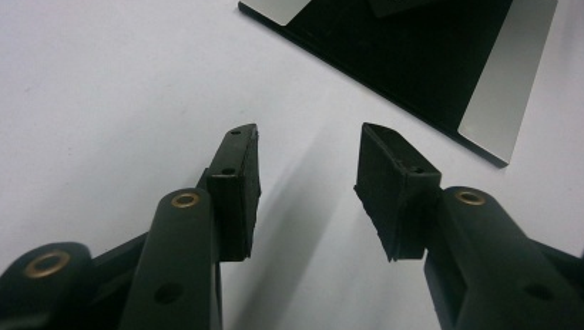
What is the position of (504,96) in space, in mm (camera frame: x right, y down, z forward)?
(125, -40, 180)

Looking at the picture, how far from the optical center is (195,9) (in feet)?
0.547

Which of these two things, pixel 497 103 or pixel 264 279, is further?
pixel 497 103

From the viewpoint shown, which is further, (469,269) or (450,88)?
(450,88)

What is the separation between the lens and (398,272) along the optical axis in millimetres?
125

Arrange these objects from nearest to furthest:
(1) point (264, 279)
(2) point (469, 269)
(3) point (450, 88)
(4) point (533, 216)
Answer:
(2) point (469, 269) < (1) point (264, 279) < (4) point (533, 216) < (3) point (450, 88)

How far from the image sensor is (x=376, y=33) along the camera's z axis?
181 millimetres

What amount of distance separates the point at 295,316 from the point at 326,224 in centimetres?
3.7

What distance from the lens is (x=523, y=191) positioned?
15.3cm

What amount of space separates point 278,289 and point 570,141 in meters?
0.183

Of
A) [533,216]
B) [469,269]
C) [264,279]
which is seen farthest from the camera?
[533,216]

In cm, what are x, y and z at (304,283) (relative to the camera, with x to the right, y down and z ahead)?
(0.5, 4.5, 11.7)

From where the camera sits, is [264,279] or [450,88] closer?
[264,279]

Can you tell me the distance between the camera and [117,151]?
126mm

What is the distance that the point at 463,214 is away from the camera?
68 mm

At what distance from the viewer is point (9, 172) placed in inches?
4.53

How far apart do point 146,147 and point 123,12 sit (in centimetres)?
8.1

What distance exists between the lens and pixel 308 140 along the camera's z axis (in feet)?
0.472

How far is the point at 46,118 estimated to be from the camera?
12.6 cm

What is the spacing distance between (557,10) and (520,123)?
12.9 centimetres

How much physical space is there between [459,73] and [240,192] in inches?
6.43

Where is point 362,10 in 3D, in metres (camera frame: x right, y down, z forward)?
(0.043, -0.094, 0.188)

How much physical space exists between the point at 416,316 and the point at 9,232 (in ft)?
0.496
